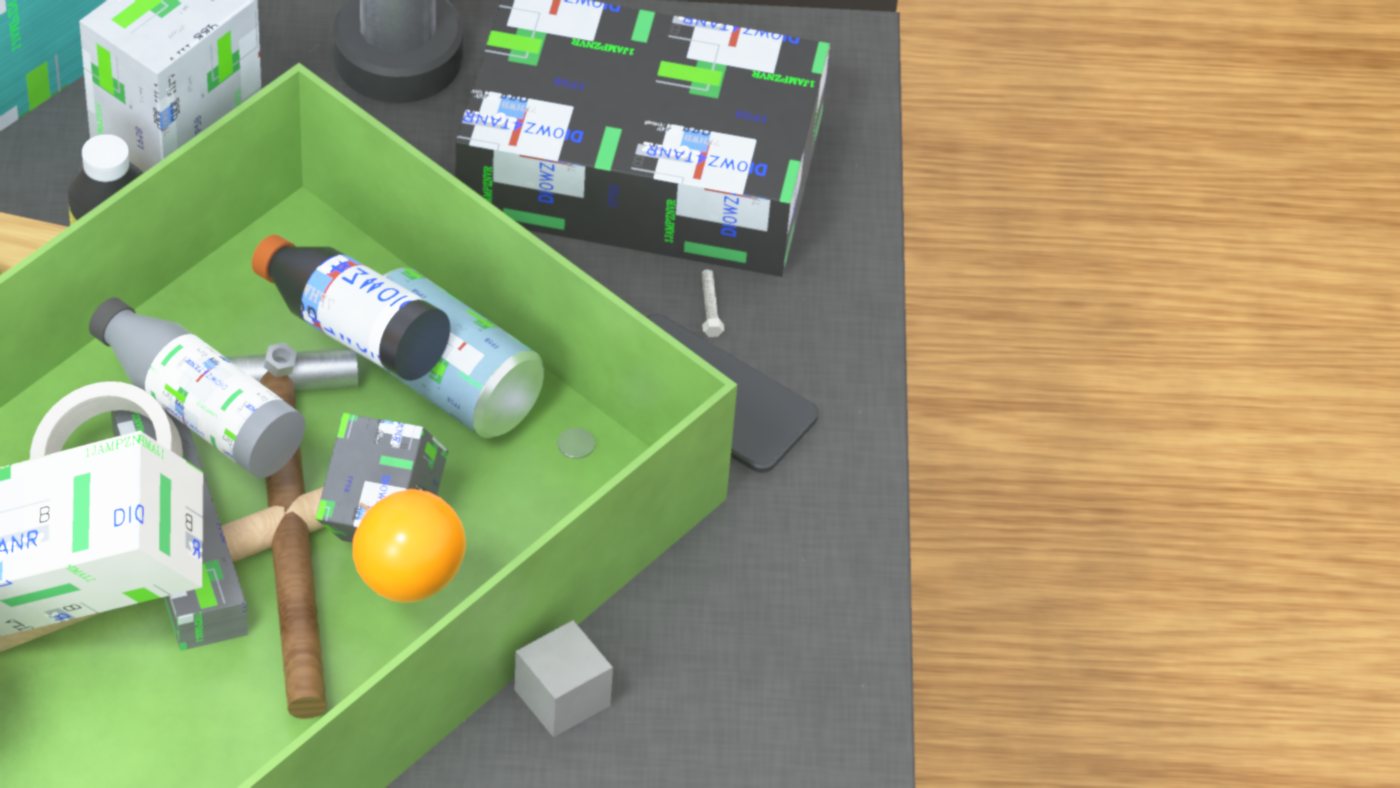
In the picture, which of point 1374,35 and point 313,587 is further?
point 1374,35

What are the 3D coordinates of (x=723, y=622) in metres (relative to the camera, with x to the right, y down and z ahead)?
(0.015, 0.148, 2.658)

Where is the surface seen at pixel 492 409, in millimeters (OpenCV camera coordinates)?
(-136, 10, 2692)

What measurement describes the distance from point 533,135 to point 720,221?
0.141 m

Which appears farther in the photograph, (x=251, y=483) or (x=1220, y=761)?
(x=1220, y=761)

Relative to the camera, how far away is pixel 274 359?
2.738 m

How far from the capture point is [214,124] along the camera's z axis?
2.746m

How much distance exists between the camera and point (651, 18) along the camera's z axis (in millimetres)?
2888

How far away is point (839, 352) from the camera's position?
9.209 ft

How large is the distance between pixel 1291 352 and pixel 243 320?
1.181 meters

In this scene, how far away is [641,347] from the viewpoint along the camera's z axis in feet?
8.777

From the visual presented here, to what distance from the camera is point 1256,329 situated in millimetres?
3645

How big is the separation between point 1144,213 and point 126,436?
57.12 inches

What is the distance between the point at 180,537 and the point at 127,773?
160mm

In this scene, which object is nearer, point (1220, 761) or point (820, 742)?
point (820, 742)

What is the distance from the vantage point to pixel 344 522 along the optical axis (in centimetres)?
260.7

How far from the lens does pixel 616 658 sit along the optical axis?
8.647ft

